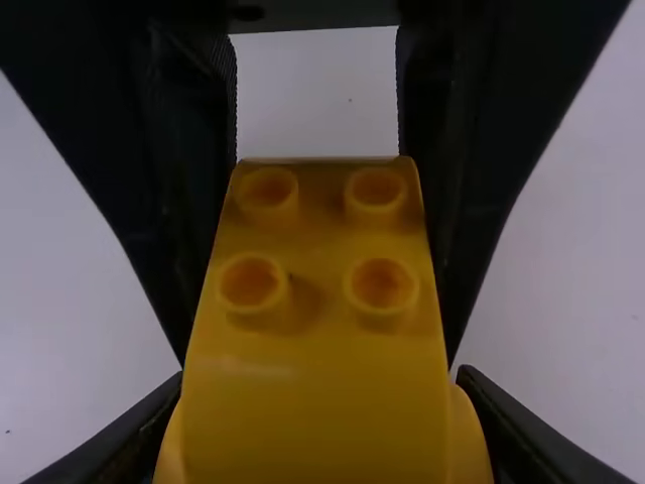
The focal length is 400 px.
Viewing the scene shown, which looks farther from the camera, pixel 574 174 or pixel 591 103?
pixel 591 103

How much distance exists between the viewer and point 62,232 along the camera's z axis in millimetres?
136

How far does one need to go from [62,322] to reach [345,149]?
11.0 centimetres

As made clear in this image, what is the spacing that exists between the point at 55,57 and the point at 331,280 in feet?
0.145

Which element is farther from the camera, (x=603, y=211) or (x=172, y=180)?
(x=603, y=211)

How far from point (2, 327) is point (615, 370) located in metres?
0.171

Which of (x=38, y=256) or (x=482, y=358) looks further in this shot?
(x=38, y=256)

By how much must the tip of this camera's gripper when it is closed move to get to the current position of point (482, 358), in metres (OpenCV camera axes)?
(0.041, -0.005, 0.009)

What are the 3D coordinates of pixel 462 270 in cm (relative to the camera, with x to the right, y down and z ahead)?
(2.2, 0.4, 6.3)

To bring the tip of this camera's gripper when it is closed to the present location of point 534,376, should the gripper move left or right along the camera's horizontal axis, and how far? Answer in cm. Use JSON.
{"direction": "right", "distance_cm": 5.3}

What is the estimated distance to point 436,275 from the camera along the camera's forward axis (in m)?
0.065

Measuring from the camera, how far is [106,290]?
12.1cm

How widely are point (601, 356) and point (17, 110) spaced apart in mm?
243

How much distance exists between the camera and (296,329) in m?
0.057

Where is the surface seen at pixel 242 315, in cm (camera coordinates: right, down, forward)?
(-1.2, 1.0, 5.6)

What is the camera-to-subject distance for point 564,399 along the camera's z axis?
9.7cm

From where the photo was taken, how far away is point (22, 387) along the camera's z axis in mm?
105

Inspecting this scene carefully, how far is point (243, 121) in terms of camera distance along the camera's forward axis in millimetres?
166

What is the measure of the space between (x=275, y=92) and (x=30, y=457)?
154mm

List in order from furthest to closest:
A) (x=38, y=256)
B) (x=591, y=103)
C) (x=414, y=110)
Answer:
(x=591, y=103)
(x=38, y=256)
(x=414, y=110)

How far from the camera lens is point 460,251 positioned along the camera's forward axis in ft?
0.199

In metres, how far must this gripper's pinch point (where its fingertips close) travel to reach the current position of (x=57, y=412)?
0.070

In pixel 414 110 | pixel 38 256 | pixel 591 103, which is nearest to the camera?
pixel 414 110

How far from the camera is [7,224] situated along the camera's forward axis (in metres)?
0.139

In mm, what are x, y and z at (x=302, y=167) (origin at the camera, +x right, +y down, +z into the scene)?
(-4, -14, 71)

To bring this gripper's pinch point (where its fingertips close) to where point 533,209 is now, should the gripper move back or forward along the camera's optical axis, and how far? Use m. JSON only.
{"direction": "forward", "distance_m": 0.037}
